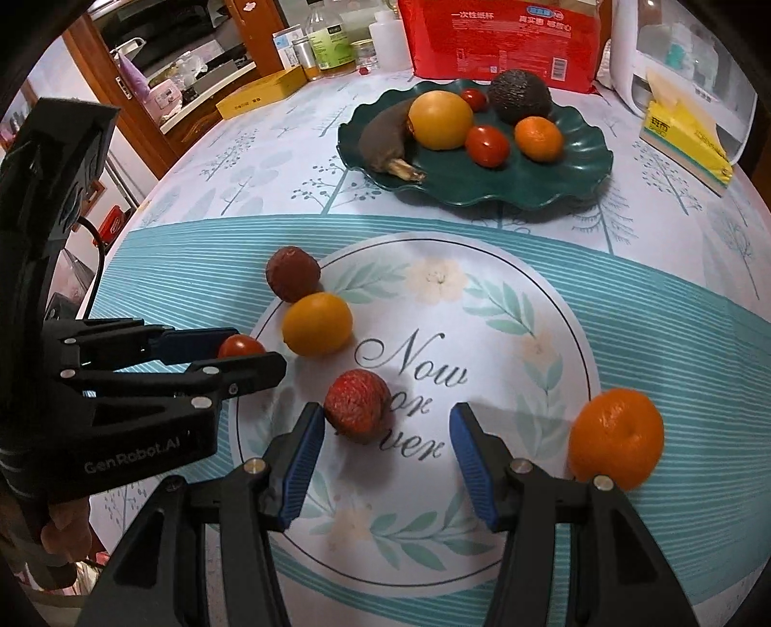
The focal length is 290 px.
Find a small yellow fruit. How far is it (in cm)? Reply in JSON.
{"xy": [317, 325], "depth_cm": 13.5}
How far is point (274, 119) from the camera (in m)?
0.346
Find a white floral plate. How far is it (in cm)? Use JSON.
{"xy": [453, 320], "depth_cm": 15.0}
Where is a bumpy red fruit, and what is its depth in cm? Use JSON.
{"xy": [357, 399], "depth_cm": 11.5}
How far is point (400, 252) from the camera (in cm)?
17.6
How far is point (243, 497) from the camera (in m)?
0.062
